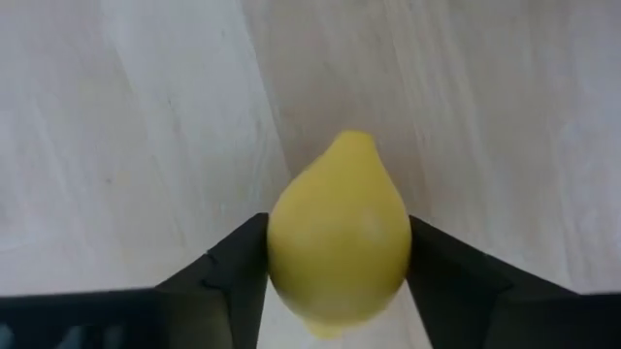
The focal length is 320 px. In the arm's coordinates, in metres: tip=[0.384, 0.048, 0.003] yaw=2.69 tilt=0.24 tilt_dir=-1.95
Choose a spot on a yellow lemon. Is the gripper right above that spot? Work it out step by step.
Yellow lemon: at (339, 228)
Going straight down, the gripper lands at: (342, 232)
Offset right in the image ≈ -0.003 m
Offset up in the image ≈ 0.009 m
Image right, in the arm's axes = (cos(yaw), sin(yaw)) = (cos(2.69), sin(2.69)) = (-0.900, 0.436)
Image up, in the arm's axes = (-sin(yaw), cos(yaw)) = (-0.436, -0.900)
Move = offset right × image right + offset up × image up = -0.003 × (-0.900, 0.436) + 0.009 × (-0.436, -0.900) = (-0.001, -0.009) m
Target = tip + move = (0.384, 0.048) + (-0.001, -0.009) = (0.383, 0.039) m
Length of the move = √((-0.001)² + (-0.009)²) = 0.009 m
Lined up (within 0.02 m)? 0.009 < 0.02, so yes
